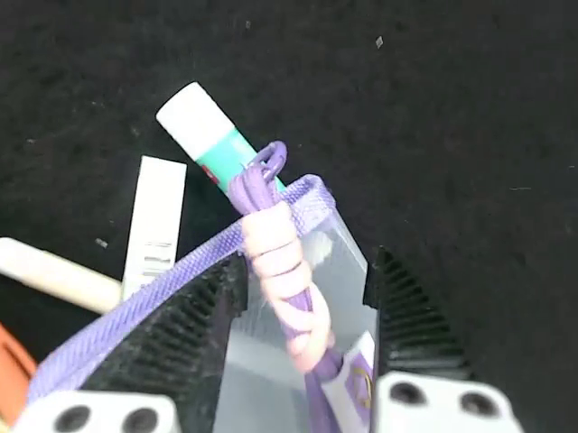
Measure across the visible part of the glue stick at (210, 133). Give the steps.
Actual size ≈ 2.0 cm
Edge pixels: (188, 154), (228, 118)
Apparent size = √((228 - 188)² + (154 - 118)²) = 54 px
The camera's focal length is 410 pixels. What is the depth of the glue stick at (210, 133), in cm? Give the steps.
Distance = focal length · actual size / apparent size = 410 · 2.0 / 54 = 15.2 cm
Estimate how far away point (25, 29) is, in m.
0.144
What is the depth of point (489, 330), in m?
0.188
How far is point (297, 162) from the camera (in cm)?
16.7
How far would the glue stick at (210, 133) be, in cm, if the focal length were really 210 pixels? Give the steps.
Distance = focal length · actual size / apparent size = 210 · 2.0 / 54 = 7.8 cm
